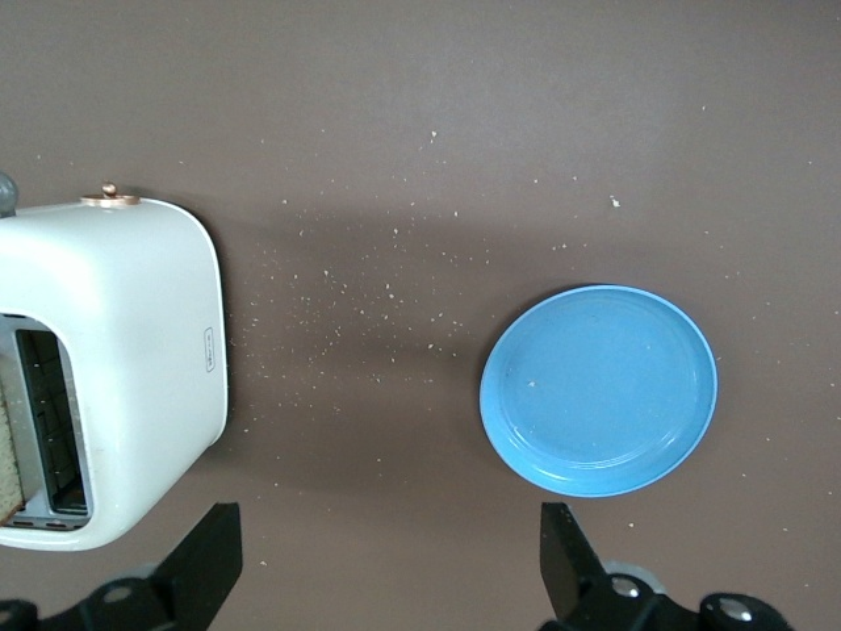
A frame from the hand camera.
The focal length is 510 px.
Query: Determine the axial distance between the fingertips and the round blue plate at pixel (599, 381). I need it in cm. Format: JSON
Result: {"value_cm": 28.2}
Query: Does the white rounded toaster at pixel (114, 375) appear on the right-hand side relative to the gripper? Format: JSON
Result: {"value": false}
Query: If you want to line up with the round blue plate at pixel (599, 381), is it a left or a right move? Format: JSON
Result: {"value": "right"}
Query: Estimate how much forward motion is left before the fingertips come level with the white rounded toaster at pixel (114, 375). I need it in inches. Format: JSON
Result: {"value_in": 5.6}
